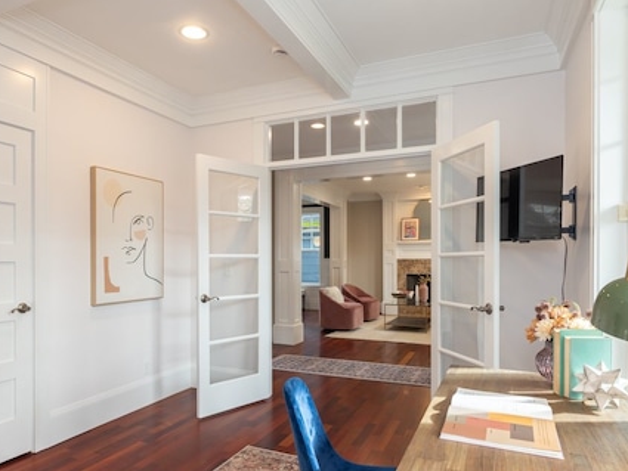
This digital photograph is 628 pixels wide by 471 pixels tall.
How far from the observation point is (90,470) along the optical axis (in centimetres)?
243

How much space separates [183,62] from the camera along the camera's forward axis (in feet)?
11.3

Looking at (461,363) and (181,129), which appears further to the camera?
(181,129)

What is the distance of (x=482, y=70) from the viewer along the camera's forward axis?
3.35 m

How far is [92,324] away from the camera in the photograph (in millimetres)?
3133

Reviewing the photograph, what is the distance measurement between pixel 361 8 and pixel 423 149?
1195 millimetres

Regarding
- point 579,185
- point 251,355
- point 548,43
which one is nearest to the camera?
point 579,185

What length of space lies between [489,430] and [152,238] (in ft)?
10.3

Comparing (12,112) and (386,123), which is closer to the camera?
(12,112)

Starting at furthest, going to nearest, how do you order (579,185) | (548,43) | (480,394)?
(548,43) > (579,185) > (480,394)

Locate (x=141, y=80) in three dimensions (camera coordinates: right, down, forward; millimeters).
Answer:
(-1429, -1266, 3609)

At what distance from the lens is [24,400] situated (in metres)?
2.59

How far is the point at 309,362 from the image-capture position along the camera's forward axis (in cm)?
517

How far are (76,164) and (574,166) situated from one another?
3308 mm

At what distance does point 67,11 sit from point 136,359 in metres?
2.54

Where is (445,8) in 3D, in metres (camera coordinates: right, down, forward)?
(0.78, -1.36, 2.81)

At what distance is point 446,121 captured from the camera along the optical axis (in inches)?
136

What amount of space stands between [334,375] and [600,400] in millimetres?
3435

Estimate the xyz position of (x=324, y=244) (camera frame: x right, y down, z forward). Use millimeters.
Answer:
(210, 224, 10017)

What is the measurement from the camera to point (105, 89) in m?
3.32

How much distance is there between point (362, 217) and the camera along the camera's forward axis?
416 inches

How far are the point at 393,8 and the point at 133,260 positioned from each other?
258 centimetres

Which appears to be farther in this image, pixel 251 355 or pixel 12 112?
pixel 251 355
